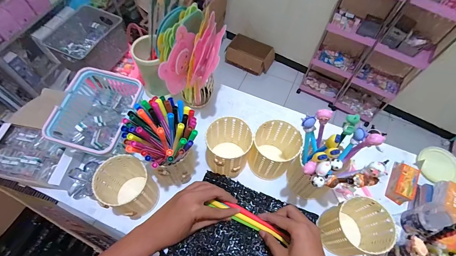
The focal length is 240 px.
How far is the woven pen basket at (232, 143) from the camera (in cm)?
45.9
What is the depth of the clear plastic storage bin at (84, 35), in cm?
53.1
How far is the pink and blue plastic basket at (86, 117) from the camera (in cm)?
45.6
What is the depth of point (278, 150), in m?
0.415
